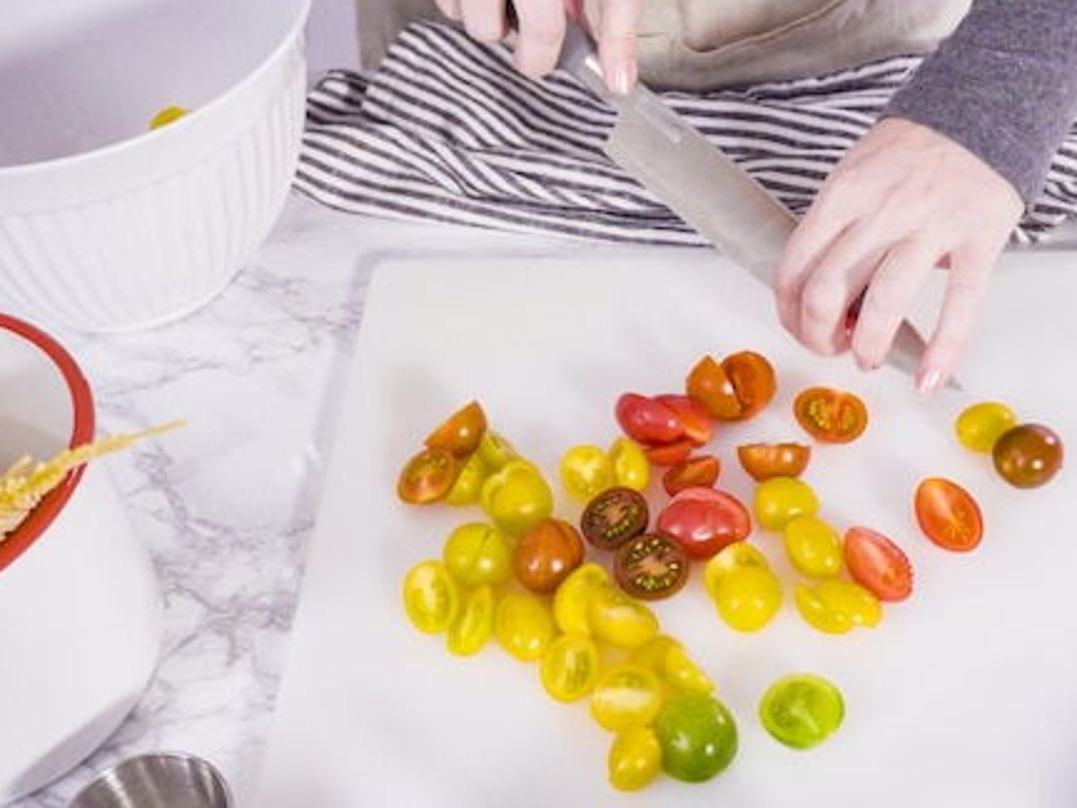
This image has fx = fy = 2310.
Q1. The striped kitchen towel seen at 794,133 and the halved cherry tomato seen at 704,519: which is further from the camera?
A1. the striped kitchen towel

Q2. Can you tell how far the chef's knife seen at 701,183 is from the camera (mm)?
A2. 903 mm

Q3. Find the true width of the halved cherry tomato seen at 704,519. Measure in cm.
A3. 2.5 cm

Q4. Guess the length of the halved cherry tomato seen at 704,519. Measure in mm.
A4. 35 mm

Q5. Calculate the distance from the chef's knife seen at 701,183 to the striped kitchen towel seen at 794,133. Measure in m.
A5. 0.121 m

